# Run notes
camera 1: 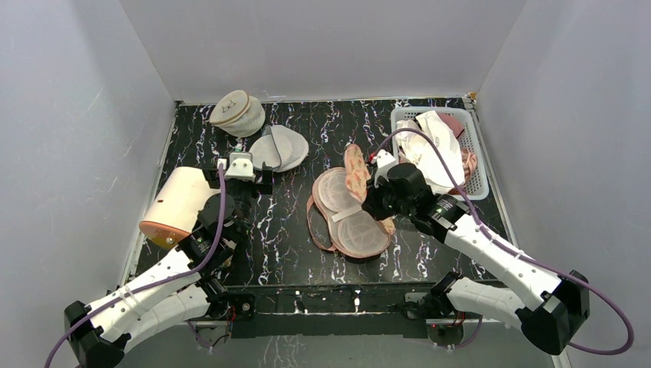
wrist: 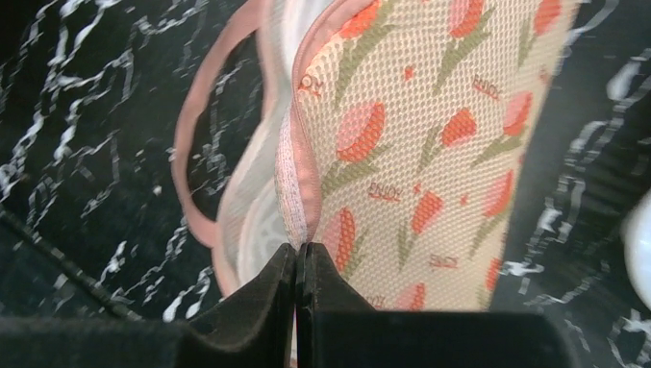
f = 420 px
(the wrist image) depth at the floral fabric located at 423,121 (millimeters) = 173
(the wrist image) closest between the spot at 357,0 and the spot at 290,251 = spot at 290,251
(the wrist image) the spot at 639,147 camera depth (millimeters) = 271
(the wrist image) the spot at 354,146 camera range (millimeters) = 162
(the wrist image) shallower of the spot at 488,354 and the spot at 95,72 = spot at 488,354
